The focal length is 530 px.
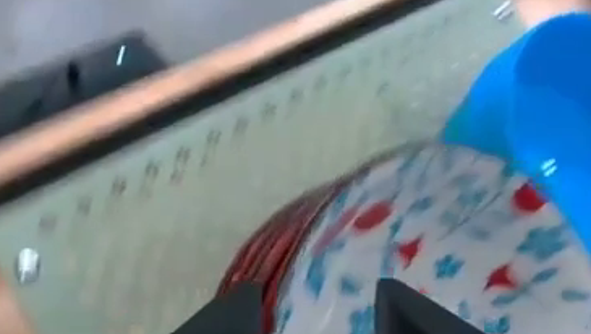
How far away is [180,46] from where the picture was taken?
4.410 feet

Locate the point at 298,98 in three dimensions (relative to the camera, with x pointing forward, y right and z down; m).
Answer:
(0.264, 0.001, -0.033)

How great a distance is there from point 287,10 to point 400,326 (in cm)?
146.7

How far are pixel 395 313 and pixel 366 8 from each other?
0.402m

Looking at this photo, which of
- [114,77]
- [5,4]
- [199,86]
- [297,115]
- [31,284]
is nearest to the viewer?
[31,284]

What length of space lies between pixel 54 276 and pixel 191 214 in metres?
0.061

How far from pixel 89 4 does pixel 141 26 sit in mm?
132

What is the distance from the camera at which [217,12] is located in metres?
1.410

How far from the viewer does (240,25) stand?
141.9cm

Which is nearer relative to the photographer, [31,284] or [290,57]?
[31,284]

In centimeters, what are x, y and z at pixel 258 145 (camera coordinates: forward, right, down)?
(24.8, -1.8, -1.0)

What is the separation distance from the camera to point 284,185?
0.247 metres

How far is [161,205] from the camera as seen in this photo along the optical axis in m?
0.223

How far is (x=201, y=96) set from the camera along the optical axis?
0.388m

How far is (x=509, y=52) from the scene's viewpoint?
23.6 cm

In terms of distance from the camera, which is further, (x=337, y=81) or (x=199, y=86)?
(x=199, y=86)

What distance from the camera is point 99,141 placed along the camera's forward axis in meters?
0.349

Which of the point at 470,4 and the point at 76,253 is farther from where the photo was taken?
the point at 470,4

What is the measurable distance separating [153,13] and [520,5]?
1018 millimetres

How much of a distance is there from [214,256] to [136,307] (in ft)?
0.126

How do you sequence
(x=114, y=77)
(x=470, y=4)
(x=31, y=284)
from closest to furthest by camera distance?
1. (x=31, y=284)
2. (x=470, y=4)
3. (x=114, y=77)

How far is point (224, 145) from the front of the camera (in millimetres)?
242

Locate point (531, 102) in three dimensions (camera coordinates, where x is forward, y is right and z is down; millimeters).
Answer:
(285, 125, -33)
